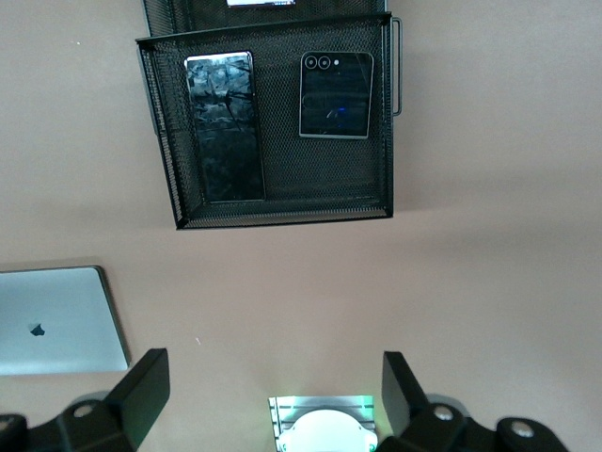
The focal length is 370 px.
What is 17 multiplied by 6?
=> 17 multiplied by 6 is 102.
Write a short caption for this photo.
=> Two devices in a mesh tray
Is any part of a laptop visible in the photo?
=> Yes, at the left edge
Can you estimate how long the long phone at (224, 126) is?
=> 159 millimeters.
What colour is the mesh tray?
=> Black
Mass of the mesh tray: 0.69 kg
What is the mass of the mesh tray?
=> 0.69 kg
